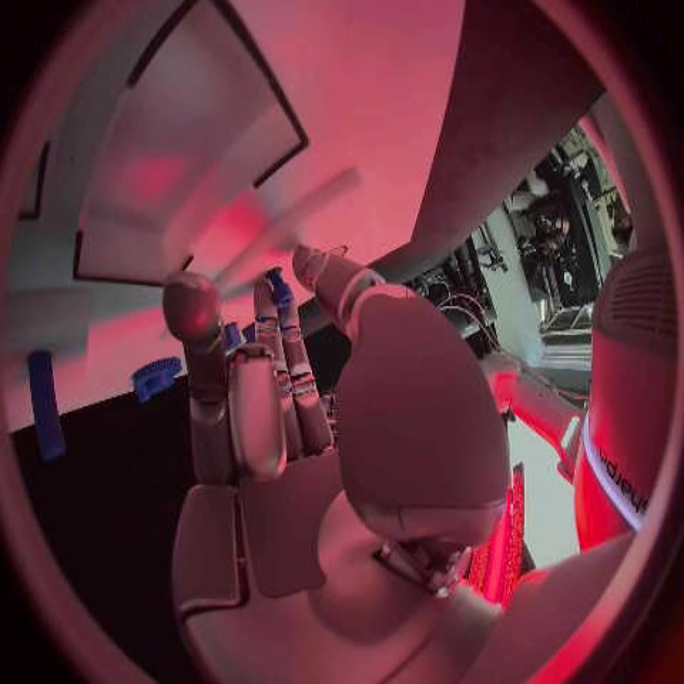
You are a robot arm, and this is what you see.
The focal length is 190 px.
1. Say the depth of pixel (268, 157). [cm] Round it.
4 cm
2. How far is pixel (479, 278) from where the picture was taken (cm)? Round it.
48 cm
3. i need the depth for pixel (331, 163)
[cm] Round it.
7 cm
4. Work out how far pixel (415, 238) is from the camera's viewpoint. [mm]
226 mm
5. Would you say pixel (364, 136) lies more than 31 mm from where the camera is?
yes
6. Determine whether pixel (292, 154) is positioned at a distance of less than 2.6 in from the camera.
yes
